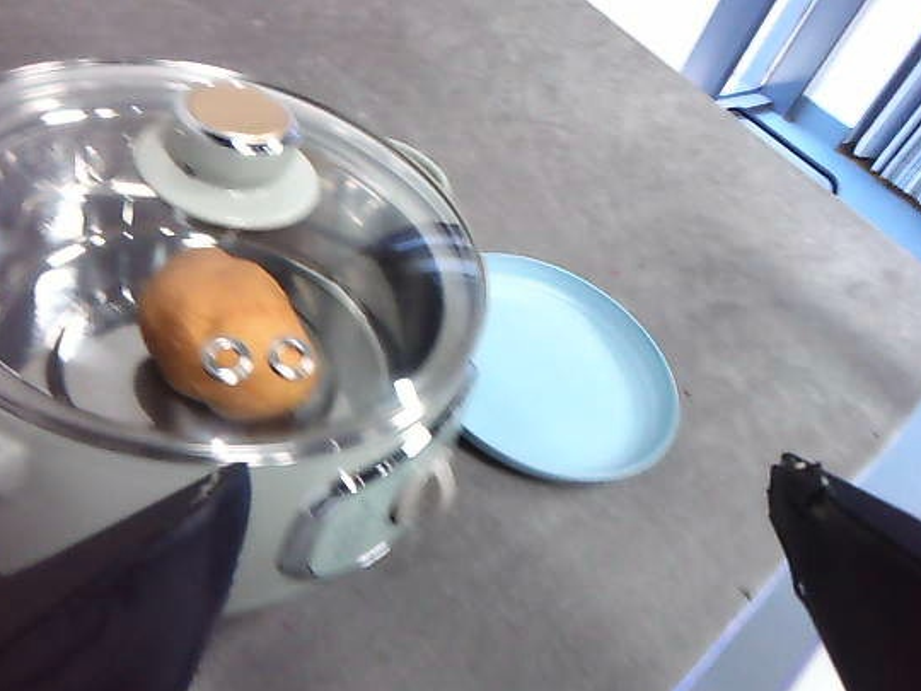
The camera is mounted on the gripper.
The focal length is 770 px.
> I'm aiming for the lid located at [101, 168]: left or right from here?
I'm going with left.
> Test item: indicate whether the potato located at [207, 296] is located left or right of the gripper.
Going by the photo, left.
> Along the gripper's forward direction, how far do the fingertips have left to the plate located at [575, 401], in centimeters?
About 37.3 cm, forward only.
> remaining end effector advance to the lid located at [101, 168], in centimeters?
Approx. 26.4 cm.
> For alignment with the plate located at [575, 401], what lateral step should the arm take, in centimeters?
4.3 cm right, roughly.
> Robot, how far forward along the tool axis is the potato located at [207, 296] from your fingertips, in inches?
Close to 9.0 in.
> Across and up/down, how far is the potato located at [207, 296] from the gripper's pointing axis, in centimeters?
Shift 14.3 cm left and 4.2 cm down.
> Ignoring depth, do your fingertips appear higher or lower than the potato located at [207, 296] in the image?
The fingertips are lower in the image.
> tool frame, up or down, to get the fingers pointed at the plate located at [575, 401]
Move down.
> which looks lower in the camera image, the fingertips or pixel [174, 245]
The fingertips are lower in the camera image.
